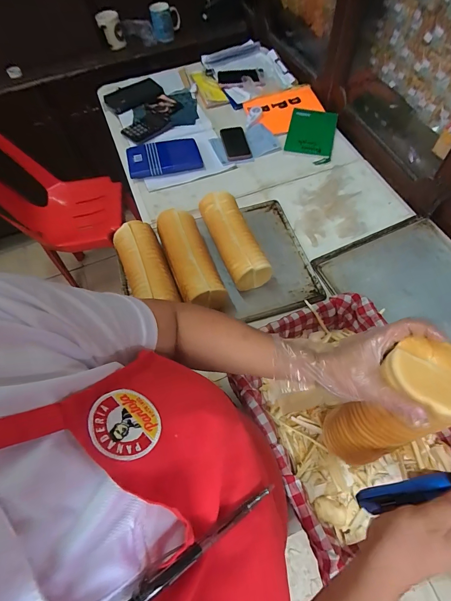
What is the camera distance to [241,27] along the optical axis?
1.356 metres

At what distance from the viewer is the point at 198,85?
1.057 meters

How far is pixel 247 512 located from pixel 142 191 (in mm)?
819

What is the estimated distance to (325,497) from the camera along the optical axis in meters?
0.428

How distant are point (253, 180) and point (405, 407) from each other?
747 mm

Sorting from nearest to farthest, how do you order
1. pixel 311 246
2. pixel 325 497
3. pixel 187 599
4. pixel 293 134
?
pixel 187 599 → pixel 325 497 → pixel 311 246 → pixel 293 134

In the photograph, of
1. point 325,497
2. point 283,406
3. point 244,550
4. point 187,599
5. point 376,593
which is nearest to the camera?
point 187,599

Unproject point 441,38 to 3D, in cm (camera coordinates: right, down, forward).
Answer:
(51.2, -61.0, 70.0)

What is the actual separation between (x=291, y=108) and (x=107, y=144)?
837 mm

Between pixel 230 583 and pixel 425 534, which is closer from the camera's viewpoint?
pixel 230 583

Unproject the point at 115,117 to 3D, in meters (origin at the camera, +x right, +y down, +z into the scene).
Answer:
(-0.332, -0.560, 0.973)

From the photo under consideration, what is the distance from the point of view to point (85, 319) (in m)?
0.242

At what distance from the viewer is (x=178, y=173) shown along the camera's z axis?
0.873 meters

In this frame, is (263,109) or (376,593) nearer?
(376,593)

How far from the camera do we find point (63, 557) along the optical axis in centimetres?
14.9

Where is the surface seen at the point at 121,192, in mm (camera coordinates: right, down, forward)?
(-425, -440, 1281)

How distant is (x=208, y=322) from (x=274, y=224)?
0.507m

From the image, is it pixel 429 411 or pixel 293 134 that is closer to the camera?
pixel 429 411

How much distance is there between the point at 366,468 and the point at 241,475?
335 millimetres

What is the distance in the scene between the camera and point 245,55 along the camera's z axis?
1.088 meters

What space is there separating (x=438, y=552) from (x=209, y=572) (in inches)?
8.10

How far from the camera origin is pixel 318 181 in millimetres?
834

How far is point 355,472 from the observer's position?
0.451 meters
